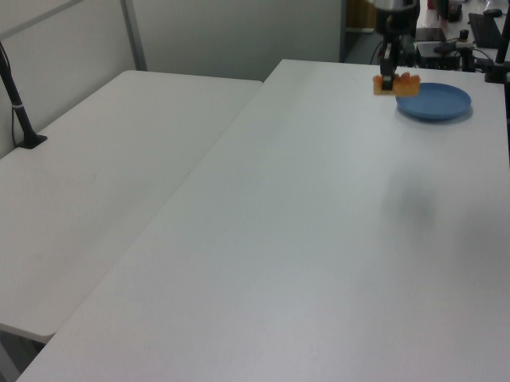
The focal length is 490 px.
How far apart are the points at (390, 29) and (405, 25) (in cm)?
3.0
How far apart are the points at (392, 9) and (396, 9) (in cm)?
0.8
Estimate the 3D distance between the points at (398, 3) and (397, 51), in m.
0.107
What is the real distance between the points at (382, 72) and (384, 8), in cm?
13.6
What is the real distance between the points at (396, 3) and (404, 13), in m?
0.035
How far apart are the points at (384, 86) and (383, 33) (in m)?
0.127
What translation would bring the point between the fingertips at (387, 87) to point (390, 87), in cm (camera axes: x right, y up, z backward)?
0.0, -0.4, 1.9
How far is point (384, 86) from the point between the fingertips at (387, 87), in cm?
2.1
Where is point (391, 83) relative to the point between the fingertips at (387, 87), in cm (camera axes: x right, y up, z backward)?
0.3, 0.5, 2.1
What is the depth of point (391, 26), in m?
1.014
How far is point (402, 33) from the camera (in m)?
1.023
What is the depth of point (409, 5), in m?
0.987
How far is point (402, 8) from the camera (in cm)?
98.6
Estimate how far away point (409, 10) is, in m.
1.021
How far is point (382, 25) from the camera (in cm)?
102.2
